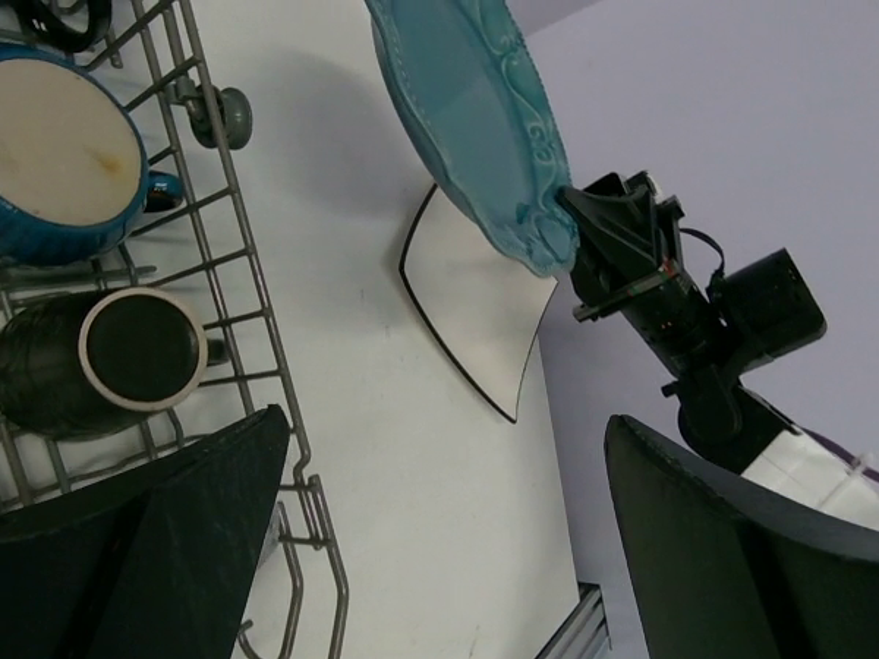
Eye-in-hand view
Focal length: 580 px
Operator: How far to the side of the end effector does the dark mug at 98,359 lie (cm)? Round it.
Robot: 13 cm to the left
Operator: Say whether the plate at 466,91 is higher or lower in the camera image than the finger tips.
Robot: Higher
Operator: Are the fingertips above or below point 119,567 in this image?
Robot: Above
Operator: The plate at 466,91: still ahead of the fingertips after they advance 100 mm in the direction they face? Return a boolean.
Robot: True
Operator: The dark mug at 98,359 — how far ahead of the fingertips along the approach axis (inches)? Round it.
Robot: 2 in
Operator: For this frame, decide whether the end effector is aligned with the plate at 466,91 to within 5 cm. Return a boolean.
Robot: True
